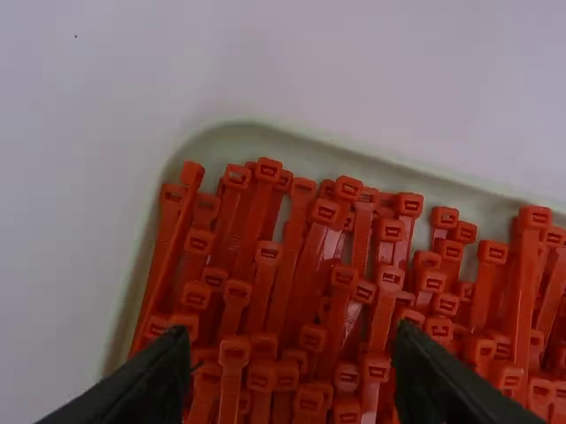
What left-right and up-down translation of the end effector aligns it with the tray seen at (256, 139), leaving depth alone, in m? Answer in a sentence. That's 0.013 meters to the left and 0.042 meters up.
Along the approach direction, how far must the gripper still advance to reach the tray seen at (256, 139), in m? Tell me briefly. 0.058 meters or so.
